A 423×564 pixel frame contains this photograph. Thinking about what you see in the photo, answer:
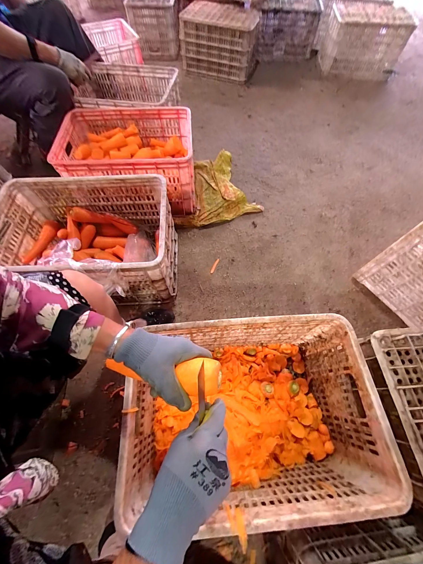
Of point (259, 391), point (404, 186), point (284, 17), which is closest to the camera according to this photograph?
point (259, 391)

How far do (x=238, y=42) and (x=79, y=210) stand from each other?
5.368 feet

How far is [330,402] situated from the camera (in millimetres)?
588

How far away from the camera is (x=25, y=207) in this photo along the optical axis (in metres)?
0.746

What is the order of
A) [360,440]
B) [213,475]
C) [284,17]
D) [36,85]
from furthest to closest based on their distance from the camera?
[284,17], [36,85], [360,440], [213,475]

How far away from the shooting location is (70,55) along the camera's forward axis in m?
0.872

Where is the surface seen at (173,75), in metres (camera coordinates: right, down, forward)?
(-0.175, -0.955, 1.012)

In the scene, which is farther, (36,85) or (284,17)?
(284,17)

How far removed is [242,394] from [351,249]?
765mm

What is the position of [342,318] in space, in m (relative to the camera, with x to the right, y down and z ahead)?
(0.312, 0.088, 0.518)

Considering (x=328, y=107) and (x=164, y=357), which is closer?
(x=164, y=357)

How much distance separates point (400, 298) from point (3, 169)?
160.4 centimetres

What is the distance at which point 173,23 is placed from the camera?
1.610m

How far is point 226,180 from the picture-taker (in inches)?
40.98

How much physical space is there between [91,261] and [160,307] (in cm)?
31.7

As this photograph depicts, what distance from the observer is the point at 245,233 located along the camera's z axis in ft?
3.142

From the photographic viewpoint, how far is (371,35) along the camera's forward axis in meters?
1.424

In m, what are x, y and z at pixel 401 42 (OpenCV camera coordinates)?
(1.226, -1.546, 1.409)

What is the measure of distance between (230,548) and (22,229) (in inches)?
42.99

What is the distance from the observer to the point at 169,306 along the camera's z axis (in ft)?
2.689

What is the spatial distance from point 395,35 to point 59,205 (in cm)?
221.5

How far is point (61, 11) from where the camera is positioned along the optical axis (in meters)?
0.914

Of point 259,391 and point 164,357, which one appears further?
point 259,391
